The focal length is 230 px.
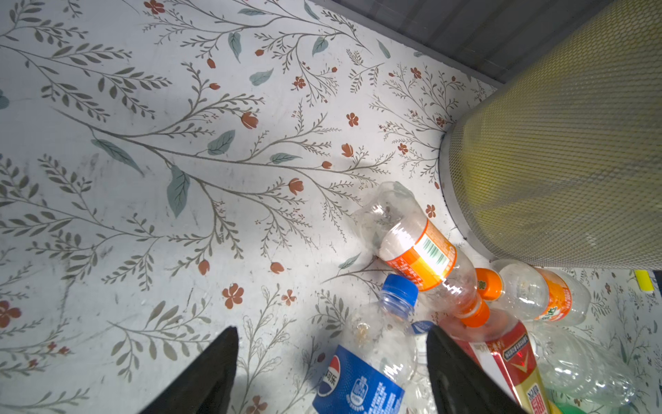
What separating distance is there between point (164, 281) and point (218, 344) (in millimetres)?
124

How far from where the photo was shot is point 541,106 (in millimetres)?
208

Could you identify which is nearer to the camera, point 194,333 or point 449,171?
point 194,333

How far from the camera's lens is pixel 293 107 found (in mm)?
249

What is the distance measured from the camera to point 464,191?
0.277 m

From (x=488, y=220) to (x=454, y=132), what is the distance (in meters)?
0.116

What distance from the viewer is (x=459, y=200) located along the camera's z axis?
0.933ft

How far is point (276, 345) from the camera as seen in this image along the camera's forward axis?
19.2cm

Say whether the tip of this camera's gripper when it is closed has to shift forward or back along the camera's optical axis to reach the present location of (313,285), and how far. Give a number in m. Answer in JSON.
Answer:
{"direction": "forward", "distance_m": 0.121}

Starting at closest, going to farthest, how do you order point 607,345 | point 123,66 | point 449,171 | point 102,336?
point 102,336, point 123,66, point 449,171, point 607,345

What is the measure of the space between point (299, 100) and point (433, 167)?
0.190 m

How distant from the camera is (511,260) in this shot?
0.891 ft

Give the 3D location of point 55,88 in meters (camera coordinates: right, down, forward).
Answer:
(-0.208, -0.084, 0.175)

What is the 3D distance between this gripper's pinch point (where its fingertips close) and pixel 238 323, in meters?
0.122

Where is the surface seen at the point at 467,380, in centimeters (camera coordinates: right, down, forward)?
(3.9, 4.6, 6.6)

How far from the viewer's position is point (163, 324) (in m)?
0.167

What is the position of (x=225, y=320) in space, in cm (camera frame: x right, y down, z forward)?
(-8.3, 8.3, 18.2)

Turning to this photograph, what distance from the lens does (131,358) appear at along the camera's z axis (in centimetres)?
15.7

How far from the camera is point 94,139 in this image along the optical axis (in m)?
0.177

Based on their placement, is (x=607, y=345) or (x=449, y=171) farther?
(x=607, y=345)

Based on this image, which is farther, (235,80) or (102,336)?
(235,80)

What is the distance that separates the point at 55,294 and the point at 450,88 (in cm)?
48.2

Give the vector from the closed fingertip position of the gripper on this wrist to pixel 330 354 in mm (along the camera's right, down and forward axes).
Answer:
(0, 71, 112)

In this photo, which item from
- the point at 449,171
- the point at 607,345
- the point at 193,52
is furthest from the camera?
the point at 607,345

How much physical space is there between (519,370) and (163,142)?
35.1 centimetres

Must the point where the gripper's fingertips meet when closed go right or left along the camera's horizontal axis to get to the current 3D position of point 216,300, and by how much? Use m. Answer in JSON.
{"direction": "left", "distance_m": 0.090}

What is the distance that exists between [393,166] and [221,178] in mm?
192
